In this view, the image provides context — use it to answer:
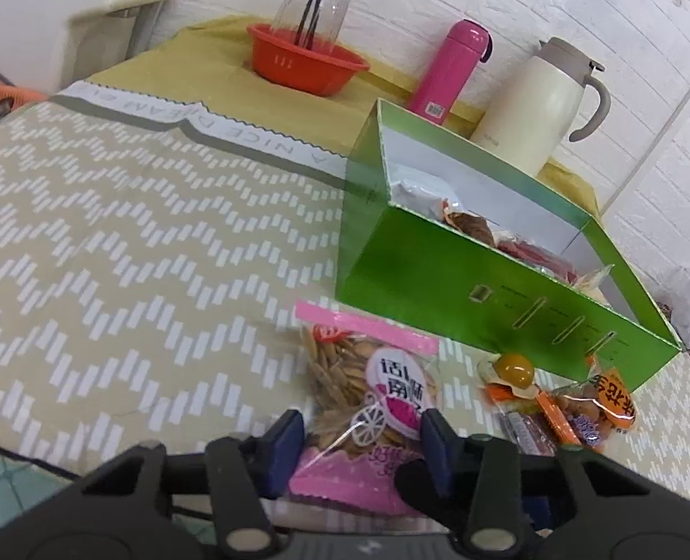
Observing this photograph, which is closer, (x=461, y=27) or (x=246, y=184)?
(x=246, y=184)

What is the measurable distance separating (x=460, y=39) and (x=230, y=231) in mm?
512

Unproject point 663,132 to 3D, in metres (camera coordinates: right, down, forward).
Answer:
(0.659, -0.334, 0.648)

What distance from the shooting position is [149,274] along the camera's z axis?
196mm

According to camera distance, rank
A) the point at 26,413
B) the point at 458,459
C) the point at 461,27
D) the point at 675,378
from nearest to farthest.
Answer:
the point at 458,459
the point at 26,413
the point at 675,378
the point at 461,27

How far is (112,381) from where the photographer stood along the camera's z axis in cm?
14.8

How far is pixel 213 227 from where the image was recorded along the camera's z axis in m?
0.243

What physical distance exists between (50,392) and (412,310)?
193mm

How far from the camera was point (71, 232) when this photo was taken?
0.193 meters

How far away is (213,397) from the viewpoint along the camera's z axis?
163 mm

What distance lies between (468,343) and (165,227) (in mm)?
199

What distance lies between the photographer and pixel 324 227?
29.0cm

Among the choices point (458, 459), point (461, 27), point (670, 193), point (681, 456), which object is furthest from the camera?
point (670, 193)

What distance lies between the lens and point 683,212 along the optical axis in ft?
2.498

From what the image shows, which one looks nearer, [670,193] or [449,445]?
[449,445]

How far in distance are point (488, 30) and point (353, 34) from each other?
0.744ft

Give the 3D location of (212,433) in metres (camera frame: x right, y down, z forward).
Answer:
(-0.053, 0.060, 0.151)

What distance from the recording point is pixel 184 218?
23.9 cm

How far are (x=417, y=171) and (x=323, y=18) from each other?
30.2 cm

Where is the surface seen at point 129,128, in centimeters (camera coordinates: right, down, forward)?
(-17.5, -12.5, 29.1)

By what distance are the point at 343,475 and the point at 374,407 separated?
2.7cm

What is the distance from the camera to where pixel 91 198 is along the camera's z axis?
0.218 metres
